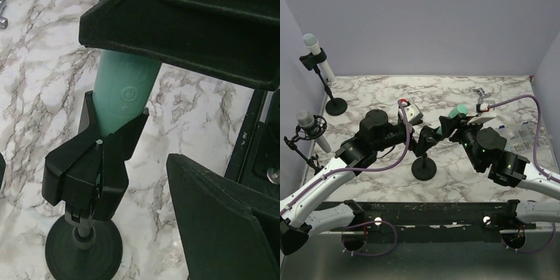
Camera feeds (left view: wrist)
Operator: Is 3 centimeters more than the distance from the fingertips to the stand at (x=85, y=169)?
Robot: yes
